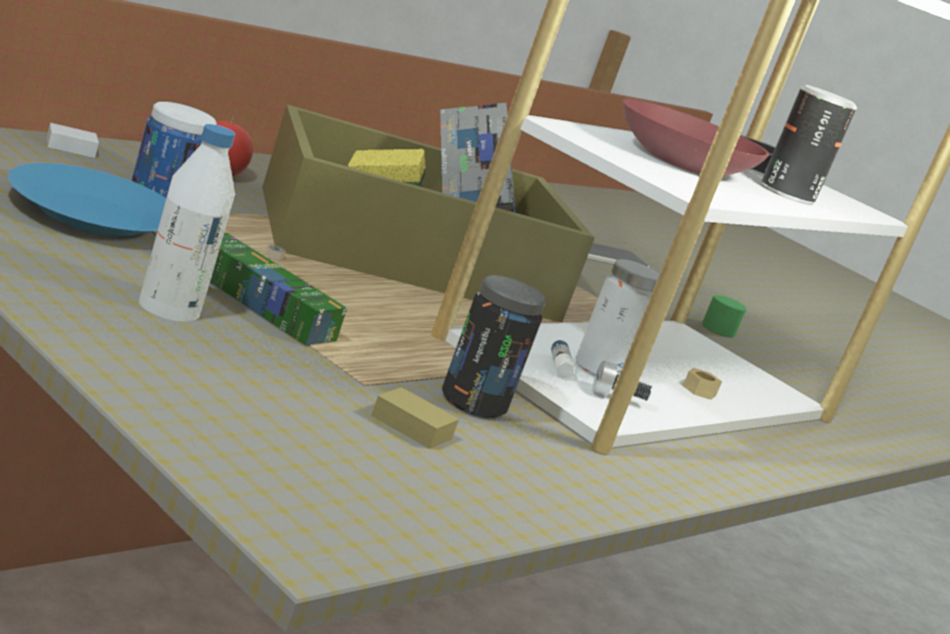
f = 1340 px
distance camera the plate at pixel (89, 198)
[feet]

about 5.1 feet

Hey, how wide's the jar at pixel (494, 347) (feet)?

about 0.2 feet

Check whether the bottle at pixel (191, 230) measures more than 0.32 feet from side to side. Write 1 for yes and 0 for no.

0

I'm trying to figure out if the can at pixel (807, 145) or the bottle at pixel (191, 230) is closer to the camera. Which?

the bottle

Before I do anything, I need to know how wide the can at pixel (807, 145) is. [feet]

about 0.2 feet

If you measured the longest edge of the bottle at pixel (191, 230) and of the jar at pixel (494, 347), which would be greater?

the bottle

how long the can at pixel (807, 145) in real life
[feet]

about 0.4 feet

